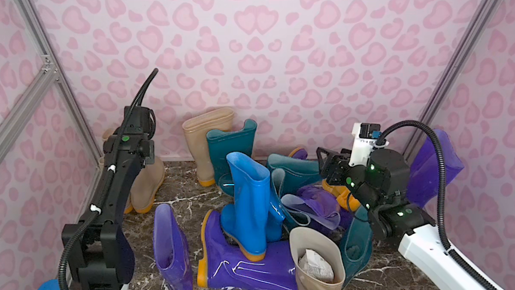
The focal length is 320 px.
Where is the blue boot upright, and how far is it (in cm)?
(252, 220), 81.0 cm
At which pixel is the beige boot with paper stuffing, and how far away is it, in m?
(318, 255), 0.748 m
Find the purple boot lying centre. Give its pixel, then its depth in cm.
(222, 265), 87.7 cm
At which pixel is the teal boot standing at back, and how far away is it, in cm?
(221, 143), 94.2 cm
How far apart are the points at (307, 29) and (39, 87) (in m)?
0.756
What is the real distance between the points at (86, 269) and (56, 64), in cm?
69.5
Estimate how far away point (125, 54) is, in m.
0.957
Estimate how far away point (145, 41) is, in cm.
93.1
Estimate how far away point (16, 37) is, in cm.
82.9
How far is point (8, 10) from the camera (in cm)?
79.6
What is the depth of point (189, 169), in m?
1.212
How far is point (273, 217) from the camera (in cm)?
83.8
